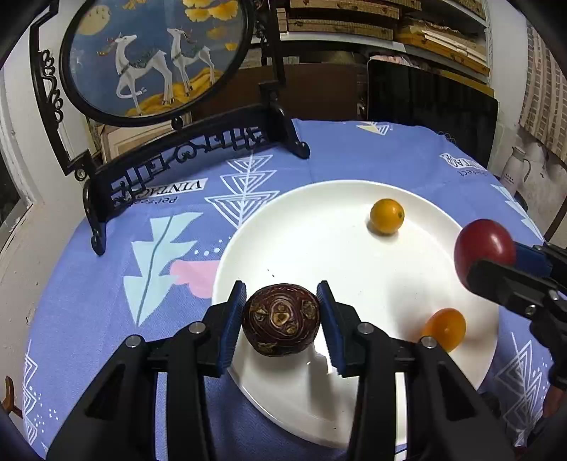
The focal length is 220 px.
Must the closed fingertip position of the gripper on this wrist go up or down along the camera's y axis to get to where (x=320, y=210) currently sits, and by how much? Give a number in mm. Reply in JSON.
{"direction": "up", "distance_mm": 59}

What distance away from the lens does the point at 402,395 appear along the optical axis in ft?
0.326

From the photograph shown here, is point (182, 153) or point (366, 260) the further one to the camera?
point (182, 153)

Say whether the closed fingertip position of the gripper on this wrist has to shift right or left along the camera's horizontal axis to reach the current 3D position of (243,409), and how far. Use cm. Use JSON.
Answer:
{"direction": "left", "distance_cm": 2.6}

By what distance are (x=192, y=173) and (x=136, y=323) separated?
10.57 inches

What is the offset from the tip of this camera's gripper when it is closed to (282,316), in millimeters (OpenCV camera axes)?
(1, 4, -34)

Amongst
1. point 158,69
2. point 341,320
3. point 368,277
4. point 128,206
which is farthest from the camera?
point 128,206

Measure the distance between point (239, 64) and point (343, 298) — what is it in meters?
0.352

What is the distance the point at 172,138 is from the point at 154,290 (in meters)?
0.230

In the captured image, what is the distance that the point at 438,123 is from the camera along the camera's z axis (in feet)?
2.667

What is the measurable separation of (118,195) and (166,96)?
177 millimetres

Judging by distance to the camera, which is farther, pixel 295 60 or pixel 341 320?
pixel 295 60

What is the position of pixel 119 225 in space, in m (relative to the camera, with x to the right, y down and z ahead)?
(-0.254, -0.012, 0.276)

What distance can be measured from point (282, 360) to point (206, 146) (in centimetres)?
33.1

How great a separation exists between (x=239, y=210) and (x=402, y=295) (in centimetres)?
21.0

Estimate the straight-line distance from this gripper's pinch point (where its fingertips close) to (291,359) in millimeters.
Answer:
56

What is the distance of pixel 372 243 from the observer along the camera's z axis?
209 millimetres

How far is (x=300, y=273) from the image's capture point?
19.2cm

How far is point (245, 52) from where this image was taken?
25.3 cm

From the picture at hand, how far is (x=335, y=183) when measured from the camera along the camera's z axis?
0.237 metres

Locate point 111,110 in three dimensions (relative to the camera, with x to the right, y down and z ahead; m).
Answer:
(-0.241, -0.176, 0.203)

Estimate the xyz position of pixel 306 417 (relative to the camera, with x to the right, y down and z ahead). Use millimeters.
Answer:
(16, 112, 96)

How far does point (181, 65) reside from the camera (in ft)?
0.731

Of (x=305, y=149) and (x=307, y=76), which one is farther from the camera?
(x=307, y=76)

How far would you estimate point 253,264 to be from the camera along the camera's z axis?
0.189 meters

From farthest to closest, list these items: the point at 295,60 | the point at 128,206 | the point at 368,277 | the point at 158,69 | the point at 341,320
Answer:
the point at 295,60 → the point at 128,206 → the point at 158,69 → the point at 368,277 → the point at 341,320

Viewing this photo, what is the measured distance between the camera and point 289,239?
0.215 m
